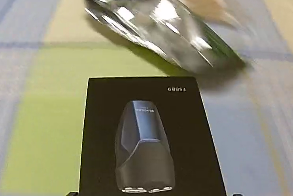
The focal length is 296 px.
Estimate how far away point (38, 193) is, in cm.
19.4
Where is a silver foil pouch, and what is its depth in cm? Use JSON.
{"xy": [160, 30], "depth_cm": 27.4}
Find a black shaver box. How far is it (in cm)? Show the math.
Location: (148, 169)
Opposite edges: (80, 176), (220, 173)
Span in pixels = sqrt((220 - 80)**2 + (176 - 173)**2) = 140 px
Physical span ~ 6.8 cm
Distance = focal length * physical span / span in pixels = 296 * 6.8 / 140 = 14.4 cm
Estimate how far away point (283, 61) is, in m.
0.313
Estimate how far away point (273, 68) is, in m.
0.301
